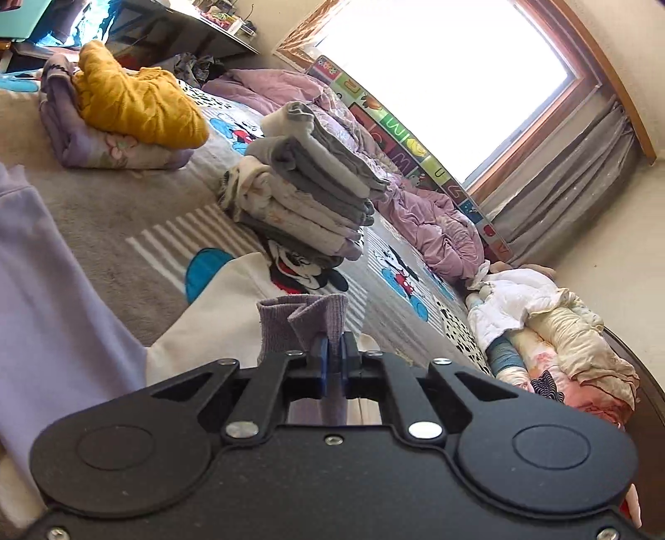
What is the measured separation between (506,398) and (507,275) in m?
1.502

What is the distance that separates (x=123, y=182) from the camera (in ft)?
0.965

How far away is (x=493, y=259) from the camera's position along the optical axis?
1.799 meters

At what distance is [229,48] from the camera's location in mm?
1442

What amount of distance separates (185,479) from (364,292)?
551 mm

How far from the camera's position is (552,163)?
1.498 m

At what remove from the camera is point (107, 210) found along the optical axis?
0.814ft

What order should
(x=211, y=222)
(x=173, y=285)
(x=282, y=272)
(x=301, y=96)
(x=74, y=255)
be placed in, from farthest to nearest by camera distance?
(x=301, y=96)
(x=282, y=272)
(x=211, y=222)
(x=173, y=285)
(x=74, y=255)

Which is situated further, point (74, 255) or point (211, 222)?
point (211, 222)

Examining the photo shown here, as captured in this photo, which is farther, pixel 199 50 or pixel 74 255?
pixel 199 50

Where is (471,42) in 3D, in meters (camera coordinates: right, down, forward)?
(0.855, -1.393, 1.402)

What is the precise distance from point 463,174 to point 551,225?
690 mm

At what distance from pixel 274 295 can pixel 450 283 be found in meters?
1.297

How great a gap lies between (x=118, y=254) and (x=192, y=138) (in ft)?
0.655

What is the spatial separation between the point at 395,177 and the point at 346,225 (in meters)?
1.107

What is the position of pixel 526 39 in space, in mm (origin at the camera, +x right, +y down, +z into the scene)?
(1273, -1512, 1319)

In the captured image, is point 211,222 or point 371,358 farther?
point 211,222

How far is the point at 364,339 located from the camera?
1.521 feet

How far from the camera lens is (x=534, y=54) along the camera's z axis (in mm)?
1360

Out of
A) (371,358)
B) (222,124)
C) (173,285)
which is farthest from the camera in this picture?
(222,124)

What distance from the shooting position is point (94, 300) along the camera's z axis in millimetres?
173

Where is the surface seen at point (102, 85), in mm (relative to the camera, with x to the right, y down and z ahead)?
(-247, -194, 216)

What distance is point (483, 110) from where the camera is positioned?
1606mm
